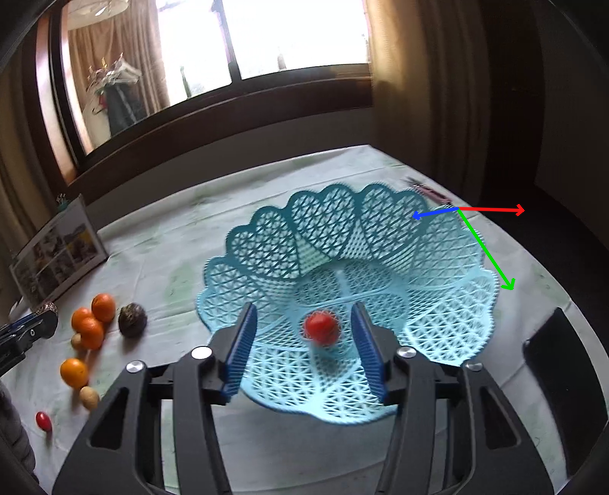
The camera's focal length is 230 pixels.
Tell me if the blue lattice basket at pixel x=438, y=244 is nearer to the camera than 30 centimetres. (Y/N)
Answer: Y
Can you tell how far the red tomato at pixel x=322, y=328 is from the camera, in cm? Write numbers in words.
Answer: fifteen centimetres
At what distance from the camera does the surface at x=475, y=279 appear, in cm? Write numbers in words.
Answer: thirteen centimetres
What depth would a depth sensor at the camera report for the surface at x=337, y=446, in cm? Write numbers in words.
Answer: eleven centimetres
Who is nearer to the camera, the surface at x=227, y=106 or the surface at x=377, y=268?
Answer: the surface at x=377, y=268
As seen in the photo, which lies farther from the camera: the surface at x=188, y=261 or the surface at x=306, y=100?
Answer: the surface at x=306, y=100
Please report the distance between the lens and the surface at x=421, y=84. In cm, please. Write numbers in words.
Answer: fifty-one centimetres
